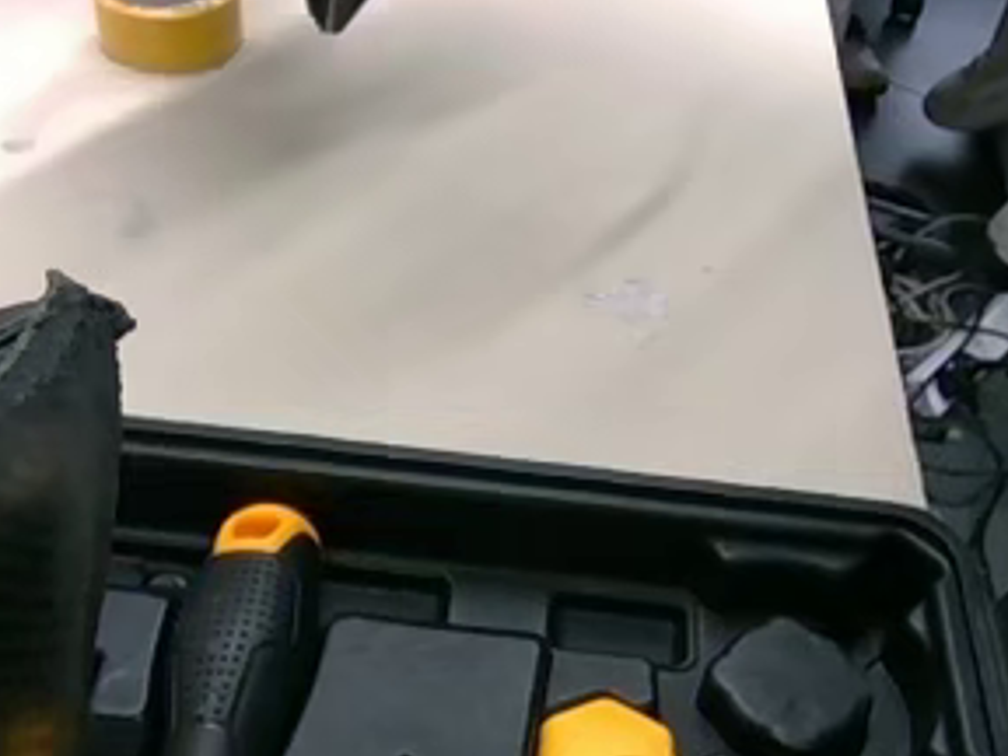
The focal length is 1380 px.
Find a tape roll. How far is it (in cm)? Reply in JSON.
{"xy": [169, 8], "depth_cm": 43.4}
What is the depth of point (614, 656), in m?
0.256
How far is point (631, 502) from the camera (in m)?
0.263
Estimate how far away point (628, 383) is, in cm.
35.1
